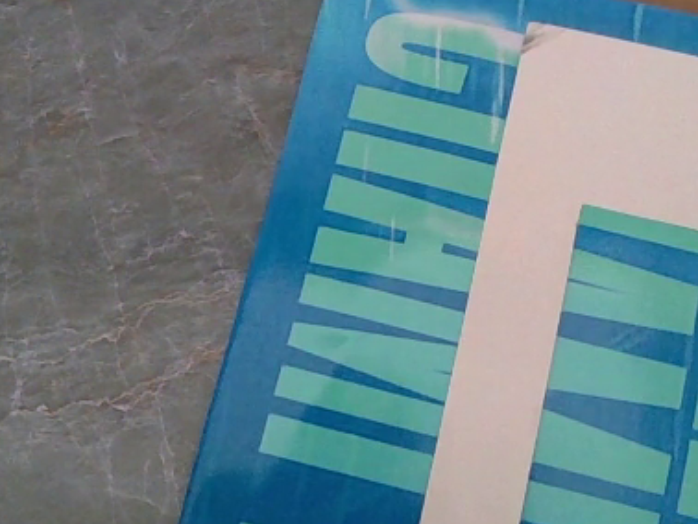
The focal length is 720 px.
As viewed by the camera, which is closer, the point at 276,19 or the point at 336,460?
the point at 336,460

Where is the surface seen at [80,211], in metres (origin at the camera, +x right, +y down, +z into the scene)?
(-0.077, -0.014, 0.205)

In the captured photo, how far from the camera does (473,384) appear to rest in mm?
191

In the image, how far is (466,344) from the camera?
19.3 cm

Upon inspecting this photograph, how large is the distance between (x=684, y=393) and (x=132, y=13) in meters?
0.191

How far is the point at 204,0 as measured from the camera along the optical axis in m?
0.220

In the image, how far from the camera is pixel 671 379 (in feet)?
0.624

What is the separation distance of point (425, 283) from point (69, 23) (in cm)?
13.2

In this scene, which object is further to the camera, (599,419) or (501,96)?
(501,96)

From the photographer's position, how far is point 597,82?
8.23 inches

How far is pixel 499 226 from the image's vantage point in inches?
7.88

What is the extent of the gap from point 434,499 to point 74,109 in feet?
0.493

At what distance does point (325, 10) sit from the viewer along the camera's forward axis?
0.216m

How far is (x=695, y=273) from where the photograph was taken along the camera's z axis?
19.6 centimetres

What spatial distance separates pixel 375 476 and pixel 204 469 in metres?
0.045

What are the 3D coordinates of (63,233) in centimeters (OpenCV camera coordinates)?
(-8.1, -0.8, 20.4)

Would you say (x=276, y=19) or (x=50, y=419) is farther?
(x=276, y=19)

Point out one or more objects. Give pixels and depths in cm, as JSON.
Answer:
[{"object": "cream mat", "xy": [626, 115], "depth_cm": 20.7}]
